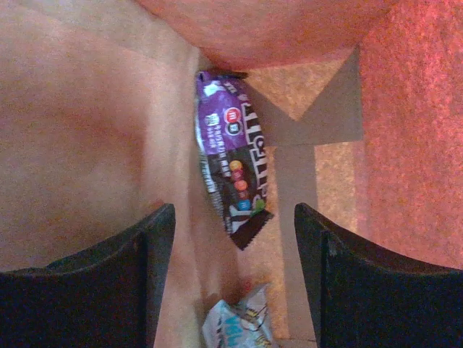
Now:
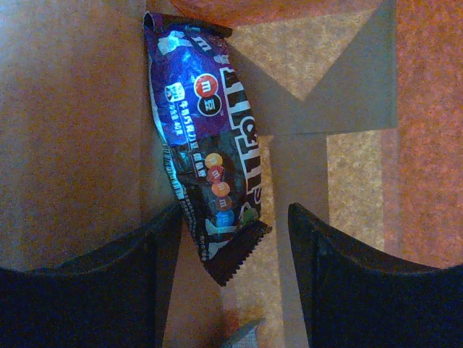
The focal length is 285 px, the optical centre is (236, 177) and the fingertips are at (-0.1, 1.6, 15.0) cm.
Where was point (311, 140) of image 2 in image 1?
[303, 149]
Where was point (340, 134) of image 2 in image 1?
[324, 145]
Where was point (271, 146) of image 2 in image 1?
[275, 153]
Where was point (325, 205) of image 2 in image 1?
[315, 196]
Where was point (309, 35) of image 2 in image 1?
[301, 75]
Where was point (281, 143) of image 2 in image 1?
[282, 152]
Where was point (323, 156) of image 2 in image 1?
[312, 160]
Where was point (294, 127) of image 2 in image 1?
[291, 140]
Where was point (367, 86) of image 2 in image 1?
[342, 111]
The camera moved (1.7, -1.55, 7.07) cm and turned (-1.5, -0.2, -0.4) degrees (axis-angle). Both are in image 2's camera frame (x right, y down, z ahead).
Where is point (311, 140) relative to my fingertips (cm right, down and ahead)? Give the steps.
Match in image 1: (303, 149)
Lens distortion: small
Without the rotation = (303, 149) rotated by (1.5, 0.2, 0.4) degrees = (304, 142)
Disparity in x = 304 − 311 = -7 px, too small to triangulate
Estimated depth ≈ 16.5 cm
Right of the camera = (x − centre x) × depth ÷ focal length = (311 − 236) × 16.5 ÷ 285 = 4.3 cm
Down from the camera = (y − centre y) × depth ÷ focal length = (140 − 177) × 16.5 ÷ 285 = -2.1 cm
From the fingertips = (right, down, depth) − fingertips = (4.3, -2.1, 16.5) − (-0.1, 1.6, 15.0) = (4.4, -3.7, 1.5) cm
Would the fingertips close on that exact spot? no
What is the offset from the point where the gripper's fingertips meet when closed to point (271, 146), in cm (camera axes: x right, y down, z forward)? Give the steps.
Match in image 1: (275, 153)
Lens distortion: small
Without the rotation = (275, 153) rotated by (1.5, 0.2, 0.4) degrees = (276, 146)
Disparity in x = 276 − 271 = 5 px, too small to triangulate
Estimated depth ≈ 16.7 cm
Right of the camera = (x − centre x) × depth ÷ focal length = (271 − 236) × 16.7 ÷ 285 = 2.1 cm
Down from the camera = (y − centre y) × depth ÷ focal length = (146 − 177) × 16.7 ÷ 285 = -1.8 cm
From the fingertips = (right, down, depth) − fingertips = (2.1, -1.8, 16.7) − (-0.1, 1.6, 15.0) = (2.2, -3.4, 1.7) cm
Would the fingertips close on that exact spot? no
